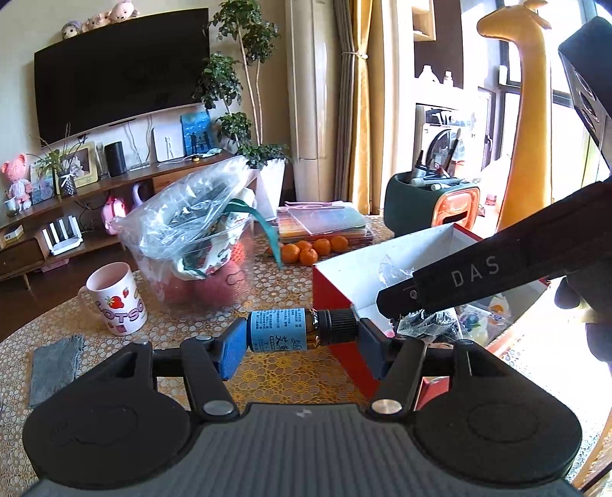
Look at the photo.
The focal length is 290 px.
The camera sees the spot at (x=100, y=163) at a depth of 1.45 metres.
In camera coordinates, the spot at (x=486, y=207) has a depth of 2.24 metres.
Of the two, the spot at (x=299, y=376) and the spot at (x=355, y=117), the farther is the spot at (x=355, y=117).
